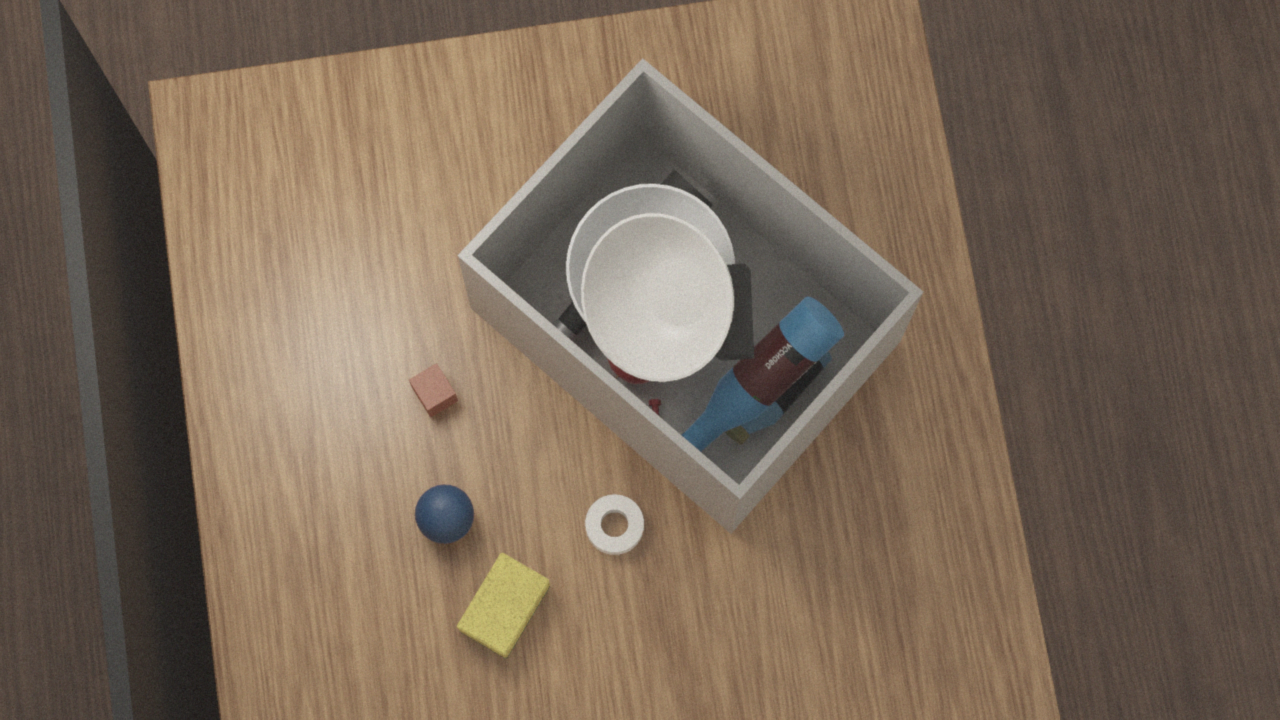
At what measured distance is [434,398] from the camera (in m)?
2.675

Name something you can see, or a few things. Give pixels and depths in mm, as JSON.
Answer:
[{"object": "block", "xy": [433, 390], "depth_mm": 2677}]

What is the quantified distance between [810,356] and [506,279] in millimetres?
386

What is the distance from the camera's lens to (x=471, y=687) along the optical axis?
8.652 ft

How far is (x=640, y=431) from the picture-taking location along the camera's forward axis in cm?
257.5

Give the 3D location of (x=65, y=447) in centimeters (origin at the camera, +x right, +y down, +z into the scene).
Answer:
(-85.2, 13.0, 349.8)

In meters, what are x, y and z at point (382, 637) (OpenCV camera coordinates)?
(-0.289, 0.312, 2.650)

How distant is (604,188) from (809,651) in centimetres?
59.1

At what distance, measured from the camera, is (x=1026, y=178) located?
3.606m

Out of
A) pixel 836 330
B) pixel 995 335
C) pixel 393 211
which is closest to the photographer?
pixel 836 330

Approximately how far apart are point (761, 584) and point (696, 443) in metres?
0.178

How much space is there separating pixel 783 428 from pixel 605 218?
32.4cm

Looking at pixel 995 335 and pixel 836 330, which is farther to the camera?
pixel 995 335

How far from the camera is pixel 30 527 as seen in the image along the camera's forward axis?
346.9 centimetres

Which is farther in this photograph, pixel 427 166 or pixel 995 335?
pixel 995 335

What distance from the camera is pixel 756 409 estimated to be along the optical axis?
2612 millimetres

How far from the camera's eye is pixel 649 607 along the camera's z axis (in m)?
2.660

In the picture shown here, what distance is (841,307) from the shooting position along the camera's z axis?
2741mm
